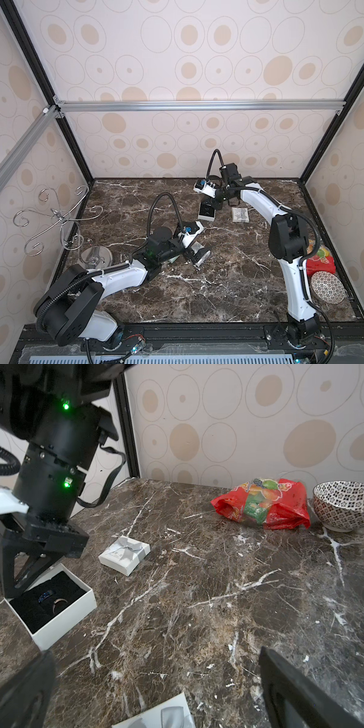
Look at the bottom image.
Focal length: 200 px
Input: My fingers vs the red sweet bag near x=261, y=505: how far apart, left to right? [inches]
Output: From here, 8.5 inches right.
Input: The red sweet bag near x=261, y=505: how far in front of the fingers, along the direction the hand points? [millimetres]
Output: Around 347 millimetres forward.
